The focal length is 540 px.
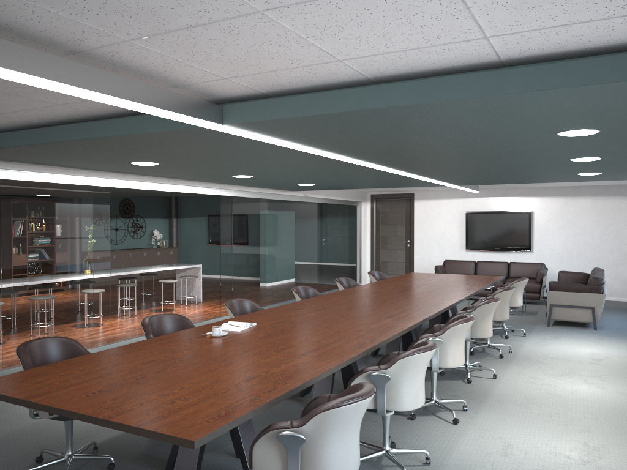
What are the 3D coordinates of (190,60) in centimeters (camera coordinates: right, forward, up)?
(-55, 244, 78)

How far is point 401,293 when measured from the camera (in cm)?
587

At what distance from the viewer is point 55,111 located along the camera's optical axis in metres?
3.53

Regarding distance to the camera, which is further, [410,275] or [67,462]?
[410,275]

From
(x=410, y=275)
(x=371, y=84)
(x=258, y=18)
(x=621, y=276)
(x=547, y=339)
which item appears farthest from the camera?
(x=621, y=276)

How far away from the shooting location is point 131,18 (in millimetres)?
1935

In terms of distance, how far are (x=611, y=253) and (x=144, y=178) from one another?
863cm

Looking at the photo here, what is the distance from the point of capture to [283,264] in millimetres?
9518

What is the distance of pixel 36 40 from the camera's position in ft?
7.13

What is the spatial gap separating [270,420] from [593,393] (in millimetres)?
2803

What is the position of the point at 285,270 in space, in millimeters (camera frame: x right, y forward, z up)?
(-502, 9568, -631)

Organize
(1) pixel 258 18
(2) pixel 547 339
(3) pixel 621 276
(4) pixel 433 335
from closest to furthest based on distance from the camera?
(1) pixel 258 18 → (4) pixel 433 335 → (2) pixel 547 339 → (3) pixel 621 276

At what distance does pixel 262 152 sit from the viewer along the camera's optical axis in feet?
14.2

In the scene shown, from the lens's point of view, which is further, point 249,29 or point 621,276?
point 621,276

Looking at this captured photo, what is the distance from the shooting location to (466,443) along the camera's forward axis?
3598 millimetres

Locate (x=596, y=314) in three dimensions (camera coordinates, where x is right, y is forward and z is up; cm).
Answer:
(390, 748, -109)

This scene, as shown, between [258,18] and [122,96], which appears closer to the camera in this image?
[258,18]

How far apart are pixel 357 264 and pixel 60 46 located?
10469mm

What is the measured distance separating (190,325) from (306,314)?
3.08 feet

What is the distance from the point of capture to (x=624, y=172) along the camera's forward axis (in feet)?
20.0

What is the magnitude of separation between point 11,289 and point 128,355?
2.74 m

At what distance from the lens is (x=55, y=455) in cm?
323

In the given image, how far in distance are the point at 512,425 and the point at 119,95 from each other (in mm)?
3399
